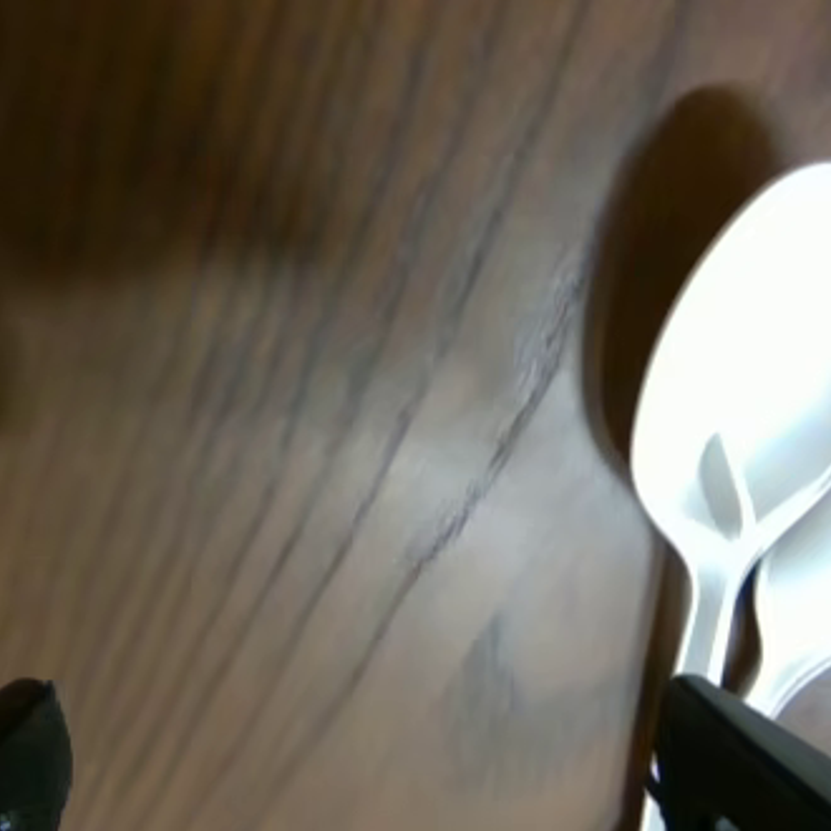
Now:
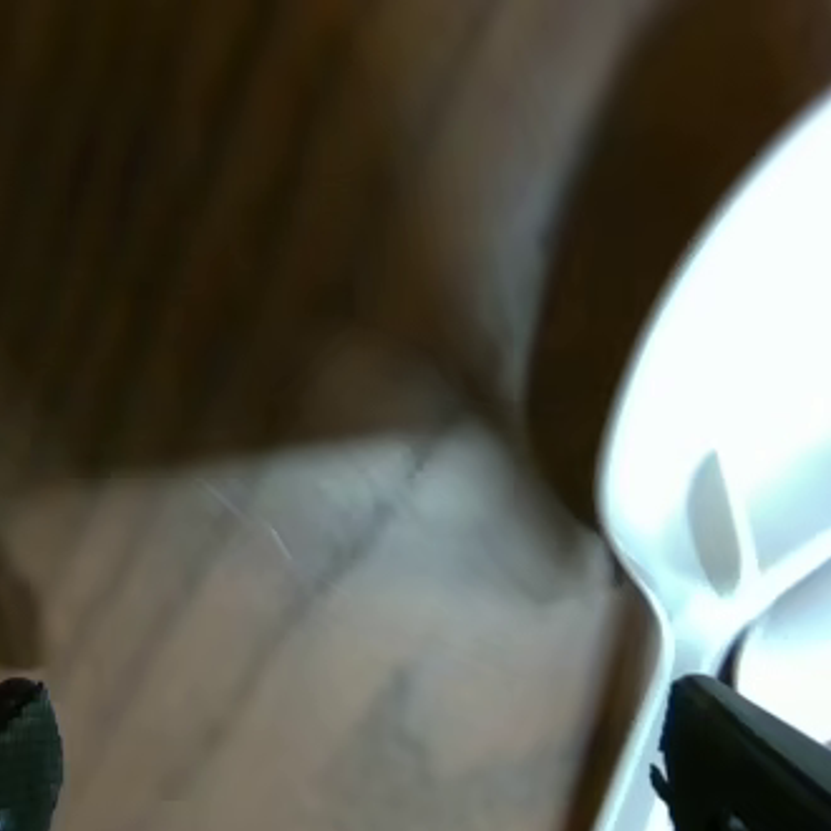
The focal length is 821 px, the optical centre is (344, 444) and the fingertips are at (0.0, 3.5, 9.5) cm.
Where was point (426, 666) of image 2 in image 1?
[513, 606]
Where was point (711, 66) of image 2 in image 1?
[684, 176]
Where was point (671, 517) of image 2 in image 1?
[688, 484]
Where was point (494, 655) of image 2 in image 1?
[565, 598]
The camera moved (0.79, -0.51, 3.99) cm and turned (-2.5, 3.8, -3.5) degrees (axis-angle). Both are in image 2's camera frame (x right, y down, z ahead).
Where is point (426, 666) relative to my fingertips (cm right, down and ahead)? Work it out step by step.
Match in image 1: (513, 606)
Lens distortion: small
Corrected for the turn = (513, 606) rotated by (2.5, -3.8, 3.5) degrees = (447, 576)
Parallax in y = 576 - 666 = -90 px
Pixels from centre = 576 - 444 = 132 px
Depth = (focal length · move down - pixels from centre · move ahead) / parallax = (821 · (-0.51) - 132 · 3.99) / (-90) = (-418.71 - 526.68) / (-90) = -945.39 / (-90) = 10.5 cm
Right of the camera = (x - centre x) · depth / focal length = (426 - 344) · 10.5 / 821 = 1.0 cm
Down from the camera = (y - centre y) · depth / focal length = (666 - 444) · 10.5 / 821 = 2.8 cm
Offset = (right, down, depth) - fingertips = (1.0, 2.8, 10.5) - (0.0, 3.5, 9.5) = (1.0, -0.7, 1.0) cm
Is that point where the fingertips would close? maybe
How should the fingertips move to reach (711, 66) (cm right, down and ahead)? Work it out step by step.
Match in image 1: (684, 176)
Lens distortion: small
Corrected for the turn = (684, 176) rotated by (2.5, -3.8, 3.5) degrees = (643, 163)
Parallax in y = 163 - 66 = 97 px
Pixels from centre = 163 - 444 = -281 px
Depth = (focal length · move down - pixels from centre · move ahead) / parallax = (821 · (-0.51) - (-281) · 3.99) / 97 = (-418.71 - (-1121.19)) / 97 = 702.48 / 97 = 7.2 cm
Right of the camera = (x - centre x) · depth / focal length = (711 - 344) · 7.2 / 821 = 3.2 cm
Down from the camera = (y - centre y) · depth / focal length = (66 - 444) · 7.2 / 821 = -3.3 cm
Offset = (right, down, depth) - fingertips = (3.2, -3.3, 7.2) - (0.0, 3.5, 9.5) = (3.2, -6.8, -2.3) cm
Is that point where the fingertips would close? no
